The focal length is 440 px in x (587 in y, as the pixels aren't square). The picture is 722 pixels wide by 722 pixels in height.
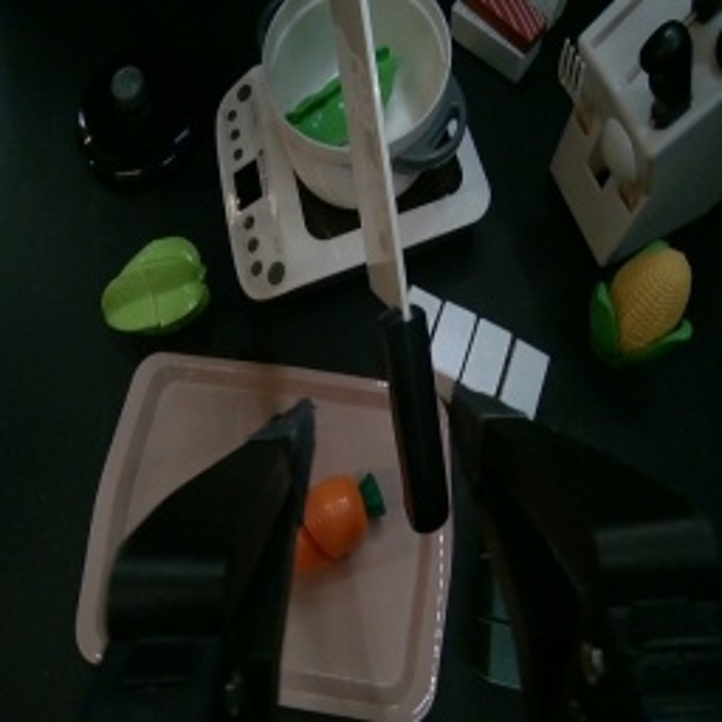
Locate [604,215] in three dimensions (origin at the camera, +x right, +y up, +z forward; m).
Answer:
(0.181, 0.080, 0.329)

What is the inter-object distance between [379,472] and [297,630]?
3.64 inches

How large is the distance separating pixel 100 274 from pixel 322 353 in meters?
0.192

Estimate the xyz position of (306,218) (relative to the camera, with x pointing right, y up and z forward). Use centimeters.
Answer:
(-4.3, 8.0, 33.6)

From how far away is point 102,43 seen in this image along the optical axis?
434 mm

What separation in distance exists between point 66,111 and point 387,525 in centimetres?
40.8

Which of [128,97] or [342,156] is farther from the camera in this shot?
[128,97]

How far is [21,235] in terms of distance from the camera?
1.215ft

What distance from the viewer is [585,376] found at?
0.323m

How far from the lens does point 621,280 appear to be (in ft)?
0.947

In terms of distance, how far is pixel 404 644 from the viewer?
0.277 meters

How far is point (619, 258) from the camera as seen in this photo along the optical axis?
34.4cm

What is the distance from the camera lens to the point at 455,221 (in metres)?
0.328

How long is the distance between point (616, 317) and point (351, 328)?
18.3cm

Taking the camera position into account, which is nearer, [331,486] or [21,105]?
[331,486]

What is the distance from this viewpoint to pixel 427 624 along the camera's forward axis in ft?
0.899

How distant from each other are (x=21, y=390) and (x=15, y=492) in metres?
0.058

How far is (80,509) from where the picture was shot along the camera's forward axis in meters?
0.305

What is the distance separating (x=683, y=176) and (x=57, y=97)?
1.721ft

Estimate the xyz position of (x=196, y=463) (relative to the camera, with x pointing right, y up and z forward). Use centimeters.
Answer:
(-11.9, -5.6, 31.4)
